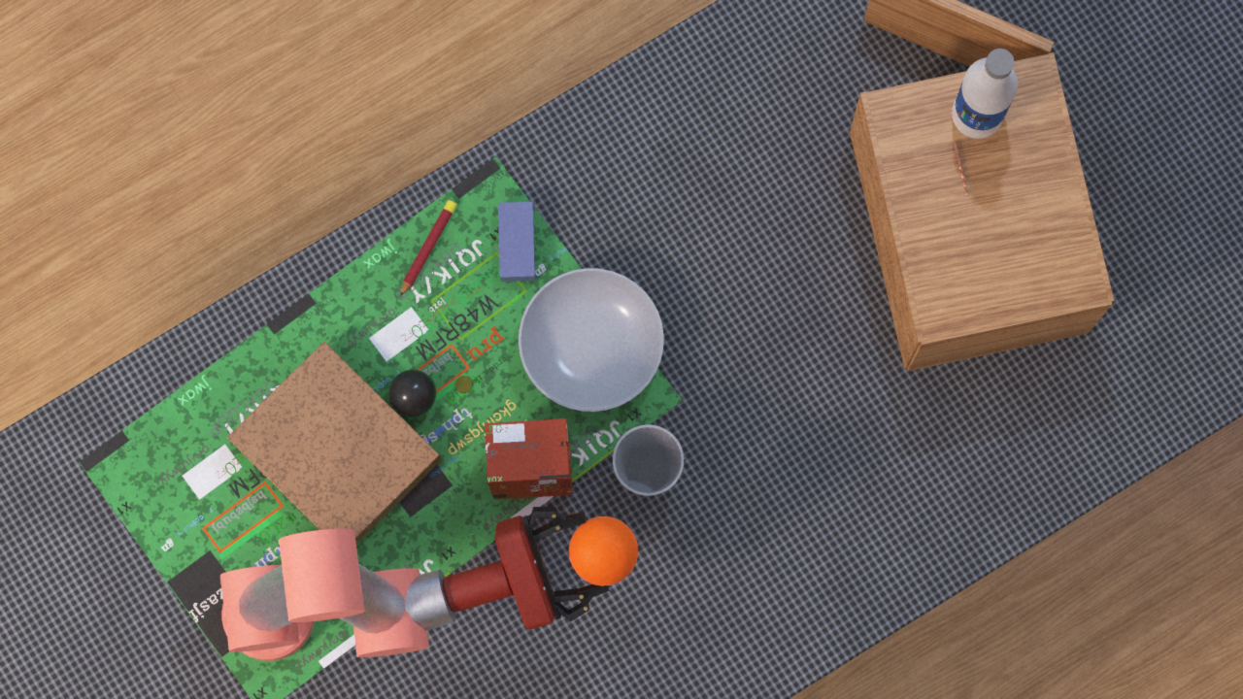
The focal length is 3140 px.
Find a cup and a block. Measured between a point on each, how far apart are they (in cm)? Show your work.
Cup: pixel (648, 460), depth: about 375.1 cm
Block: pixel (517, 241), depth: about 376.9 cm
Offset in the image plane: about 30.7 cm
Depth offset = 376.9 - 375.1 = 1.8 cm
Straight-line distance = sqrt(offset in the image plane^2 + depth offset^2) = sqrt(30.7^2 + 1.8^2) = 30.8 cm
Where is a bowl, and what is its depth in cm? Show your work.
Position in the image: (590, 340)
Edges: (540, 390), (641, 288)
Size in pixels = sqrt((641 - 540)^2 + (390 - 288)^2) = 144 px
Physical size: about 17.2 cm
Depth = focal length * physical size / size in pixels = 3140 * 17.2 / 144 = 375.1 cm
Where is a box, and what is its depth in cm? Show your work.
Position in the image: (528, 458)
Edges: (487, 461), (569, 456)
Size in pixels = sqrt((569 - 487)^2 + (461 - 456)^2) = 82 px
Physical size: about 9.4 cm
Depth = focal length * physical size / size in pixels = 3140 * 9.4 / 82 = 360.0 cm
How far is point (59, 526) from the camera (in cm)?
374.6
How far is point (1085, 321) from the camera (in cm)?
367.9
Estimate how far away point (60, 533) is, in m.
3.745
